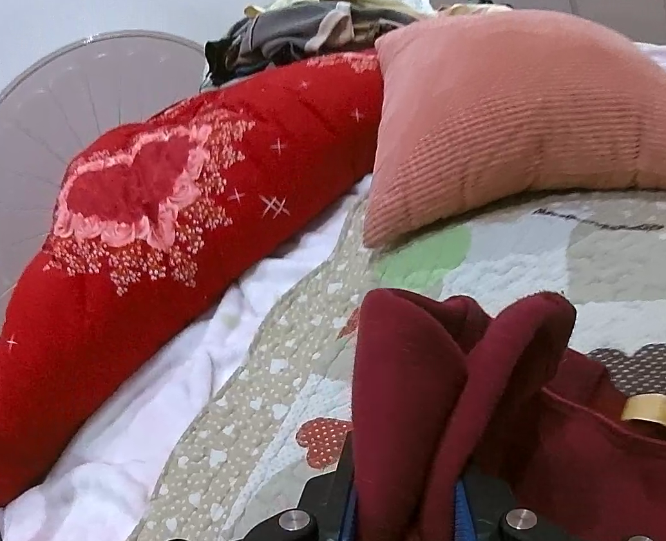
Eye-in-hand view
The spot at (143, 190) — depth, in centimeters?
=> 46.5 cm or so.
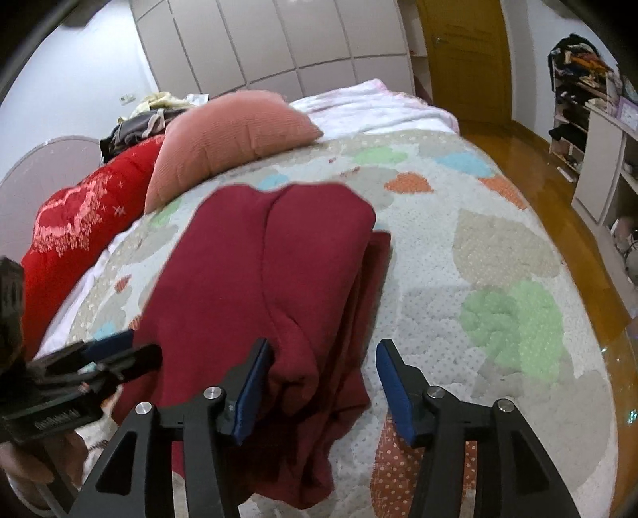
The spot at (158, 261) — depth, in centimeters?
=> 32.4 cm or so.
